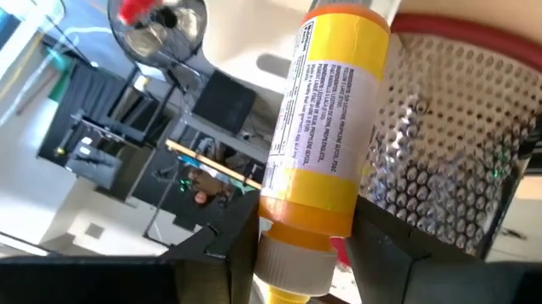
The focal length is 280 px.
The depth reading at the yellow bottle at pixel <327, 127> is 8.4 centimetres.
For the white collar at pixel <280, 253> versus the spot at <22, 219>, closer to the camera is the white collar at pixel <280, 253>.
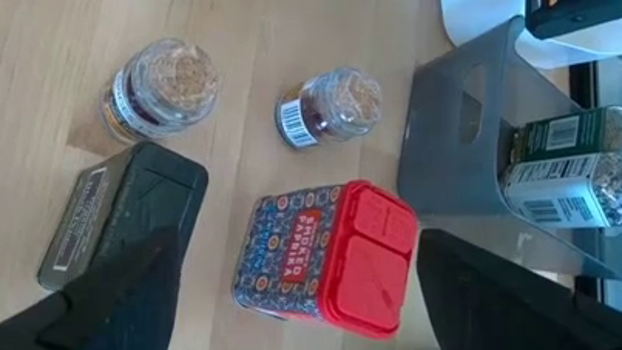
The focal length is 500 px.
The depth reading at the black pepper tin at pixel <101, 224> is 16.3 centimetres.
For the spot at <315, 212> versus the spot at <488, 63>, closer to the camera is the spot at <315, 212>.
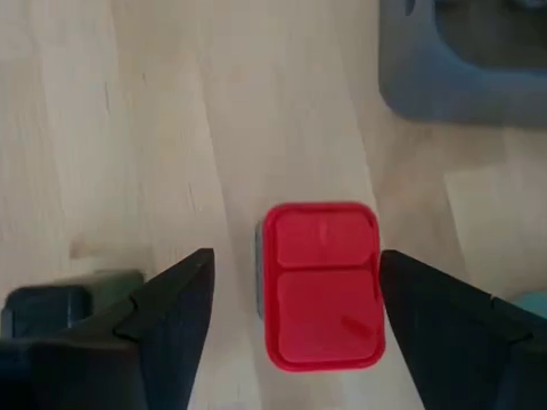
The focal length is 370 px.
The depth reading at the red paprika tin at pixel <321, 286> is 14.3 centimetres.
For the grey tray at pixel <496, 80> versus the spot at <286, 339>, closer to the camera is the spot at <286, 339>.
